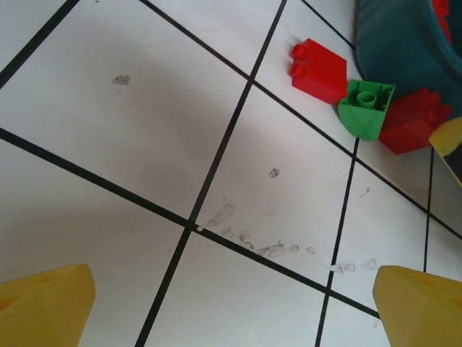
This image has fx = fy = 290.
Input: To get the red lego at 318,70 out of the picture by the longest sideways route, do I slide it left or right?
Output: left
Input: If the camera image were accidentally flipped horizontally twice, which side of the gripper would the flatter green brick at 363,108 be on, left or right?
Output: right
Input: If this photo were placed immediately to the left of another photo, would the red lego at 318,70 be closer to the join than to this photo's outer edge?
Output: yes
Input: Judging by the camera image, is 'the gripper is not to the right of the flatter green brick at 363,108' true or false?
Output: true
